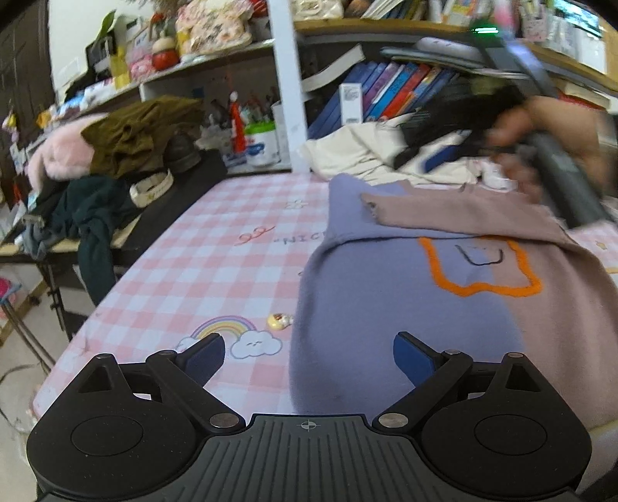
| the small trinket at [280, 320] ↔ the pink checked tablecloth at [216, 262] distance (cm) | 14.3 |
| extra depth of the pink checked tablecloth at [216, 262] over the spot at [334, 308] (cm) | 9.1 |
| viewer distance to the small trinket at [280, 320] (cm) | 25.7 |
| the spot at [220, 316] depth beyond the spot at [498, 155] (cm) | 9.9 |
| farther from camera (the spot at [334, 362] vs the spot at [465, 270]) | spot at [465, 270] |
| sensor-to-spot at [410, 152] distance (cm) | 23.9 |
